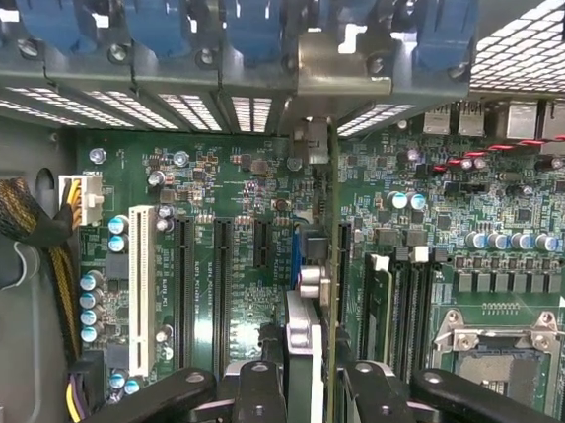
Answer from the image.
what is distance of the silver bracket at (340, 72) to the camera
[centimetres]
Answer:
Around 9.4cm.
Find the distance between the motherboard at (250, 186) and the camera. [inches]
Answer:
The depth is 8.0in.
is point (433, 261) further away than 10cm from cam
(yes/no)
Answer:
yes
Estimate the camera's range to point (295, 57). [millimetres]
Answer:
I'd estimate 94mm.
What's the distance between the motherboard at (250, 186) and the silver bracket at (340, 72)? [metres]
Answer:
I'd say 0.116m.
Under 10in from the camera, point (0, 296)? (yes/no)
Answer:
yes
